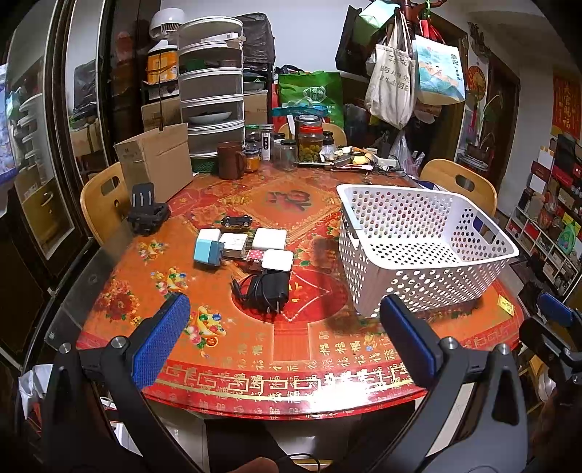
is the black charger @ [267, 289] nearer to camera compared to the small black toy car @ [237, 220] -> yes
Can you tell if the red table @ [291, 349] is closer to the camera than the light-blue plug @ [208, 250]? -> yes
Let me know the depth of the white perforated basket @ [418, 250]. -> 41.0cm
